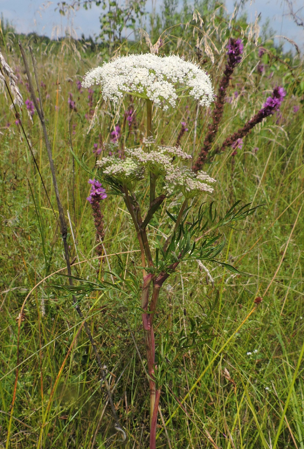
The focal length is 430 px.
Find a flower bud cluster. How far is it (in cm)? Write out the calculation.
Pixel: (151, 80)
Edges: (86, 75), (210, 83)
Span in the image = √((210 − 86)² + (83 − 75)²) = 124 px
Real span ≈ 9.8 cm
Depth = focal length × real span ÷ span in the image = 430 × 9.8 ÷ 124 = 34.0 cm
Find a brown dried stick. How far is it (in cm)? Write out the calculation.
Pixel: (64, 225)
Edges: (19, 42), (124, 438)
Span in the image = √((124 − 19)² + (438 − 42)²) = 410 px
Real span ≈ 35.8 cm
Depth = focal length × real span ÷ span in the image = 430 × 35.8 ÷ 410 = 37.5 cm
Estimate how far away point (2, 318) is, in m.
0.48
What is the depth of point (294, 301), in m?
0.54
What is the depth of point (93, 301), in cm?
48.2
